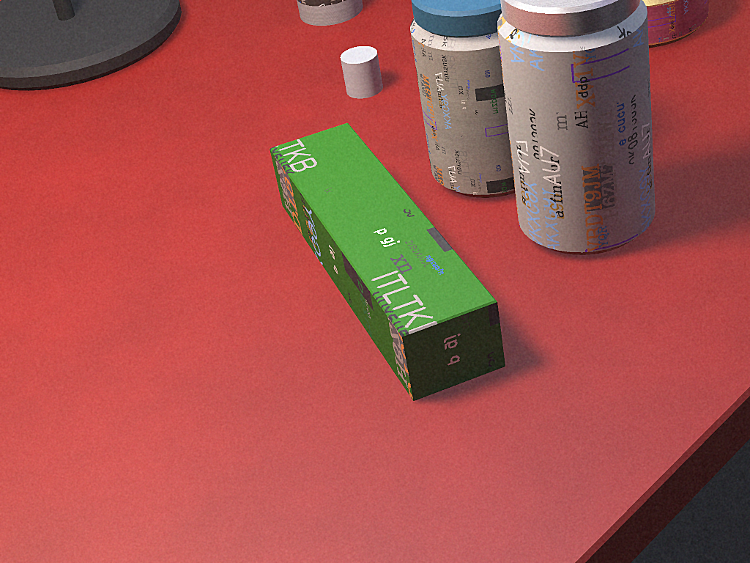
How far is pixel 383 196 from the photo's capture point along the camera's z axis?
2.347 feet

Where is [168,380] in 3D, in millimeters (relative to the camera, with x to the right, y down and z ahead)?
(-101, 48, 685)

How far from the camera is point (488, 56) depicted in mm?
715

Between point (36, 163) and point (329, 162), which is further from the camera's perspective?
point (36, 163)

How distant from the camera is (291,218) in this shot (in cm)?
78.2

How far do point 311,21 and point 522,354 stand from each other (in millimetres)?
407

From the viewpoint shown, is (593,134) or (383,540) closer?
(383,540)

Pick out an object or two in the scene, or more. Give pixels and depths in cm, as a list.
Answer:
- box (389, 262): 66.7 cm

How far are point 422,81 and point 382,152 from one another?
90 mm

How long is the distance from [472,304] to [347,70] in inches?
11.52

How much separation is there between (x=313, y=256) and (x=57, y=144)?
23.7cm

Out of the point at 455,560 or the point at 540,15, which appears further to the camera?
the point at 540,15

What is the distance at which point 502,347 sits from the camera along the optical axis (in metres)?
0.646

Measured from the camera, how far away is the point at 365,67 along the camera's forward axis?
87.5cm

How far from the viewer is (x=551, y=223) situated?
70.4 centimetres

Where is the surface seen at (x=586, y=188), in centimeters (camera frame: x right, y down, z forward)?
(10.4, -4.5, 68.5)

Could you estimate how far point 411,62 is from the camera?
91.7 cm

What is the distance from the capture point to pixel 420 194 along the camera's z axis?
2.578 feet
